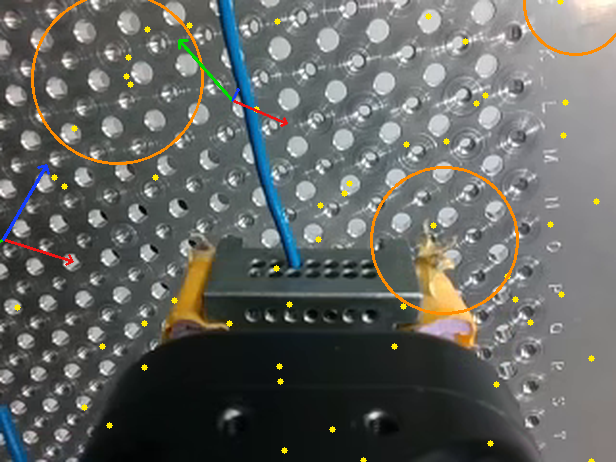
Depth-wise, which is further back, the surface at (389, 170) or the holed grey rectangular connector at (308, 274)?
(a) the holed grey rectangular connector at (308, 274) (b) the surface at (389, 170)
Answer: b
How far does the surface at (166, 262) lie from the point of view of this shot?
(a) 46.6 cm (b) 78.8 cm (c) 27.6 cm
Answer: c
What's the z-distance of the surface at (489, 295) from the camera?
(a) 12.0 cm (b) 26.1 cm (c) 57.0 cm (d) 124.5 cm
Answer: b
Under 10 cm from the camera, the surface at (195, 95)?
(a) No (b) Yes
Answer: a
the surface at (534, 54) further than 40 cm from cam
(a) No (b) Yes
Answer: a
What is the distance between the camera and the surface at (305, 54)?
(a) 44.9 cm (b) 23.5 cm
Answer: b
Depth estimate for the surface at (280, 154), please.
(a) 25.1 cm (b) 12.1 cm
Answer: a
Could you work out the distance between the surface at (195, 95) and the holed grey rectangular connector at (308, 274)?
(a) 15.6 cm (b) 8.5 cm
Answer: a
